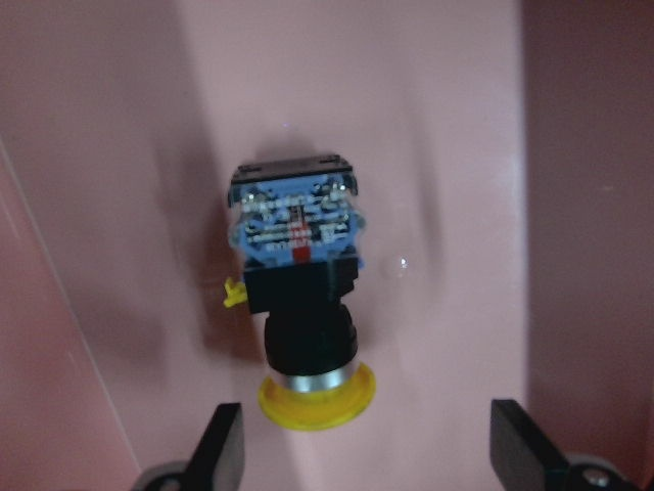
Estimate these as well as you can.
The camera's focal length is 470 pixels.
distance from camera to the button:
13cm
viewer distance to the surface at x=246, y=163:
15cm
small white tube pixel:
No small white tube visible
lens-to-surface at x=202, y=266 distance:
16cm
